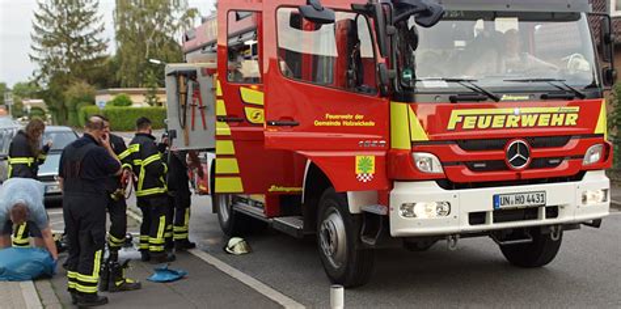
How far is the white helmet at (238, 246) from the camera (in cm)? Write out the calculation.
Edges: (223, 247), (250, 247)
Real size ≈ 32.8 cm
Size in pixels = 250 − 223 = 27 px
Focal length ≈ 700 px
Distance from the camera = focal length × real size / size in pixels = 700 × 32.8 / 27 = 850.4 cm
